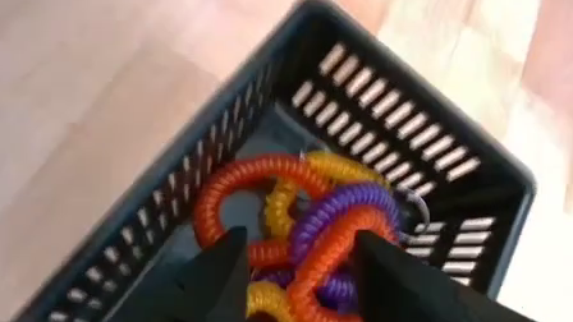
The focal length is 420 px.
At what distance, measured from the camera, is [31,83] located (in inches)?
6.19

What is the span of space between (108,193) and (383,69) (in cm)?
11.4

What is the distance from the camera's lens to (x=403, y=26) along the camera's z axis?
0.24 m

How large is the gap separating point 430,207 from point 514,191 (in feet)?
0.12

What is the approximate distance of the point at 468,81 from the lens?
0.811 ft

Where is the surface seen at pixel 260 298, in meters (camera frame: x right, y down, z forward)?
(-0.009, 0.047, 0.139)

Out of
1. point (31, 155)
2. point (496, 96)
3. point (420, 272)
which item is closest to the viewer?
point (420, 272)

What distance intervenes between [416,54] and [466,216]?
106mm

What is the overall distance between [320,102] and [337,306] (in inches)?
3.36

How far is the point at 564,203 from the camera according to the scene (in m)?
0.24

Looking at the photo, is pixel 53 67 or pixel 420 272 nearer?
pixel 420 272

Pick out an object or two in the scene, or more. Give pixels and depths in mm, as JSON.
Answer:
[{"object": "black basket", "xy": [397, 130], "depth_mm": 174}]

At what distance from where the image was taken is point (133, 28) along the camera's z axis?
18.1 centimetres

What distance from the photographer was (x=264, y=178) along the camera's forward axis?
0.548 feet

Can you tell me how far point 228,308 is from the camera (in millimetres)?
73

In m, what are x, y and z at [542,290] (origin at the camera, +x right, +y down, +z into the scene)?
(0.130, 0.066, 0.216)

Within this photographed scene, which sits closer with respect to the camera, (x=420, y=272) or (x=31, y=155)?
(x=420, y=272)

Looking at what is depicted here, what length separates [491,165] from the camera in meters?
0.17
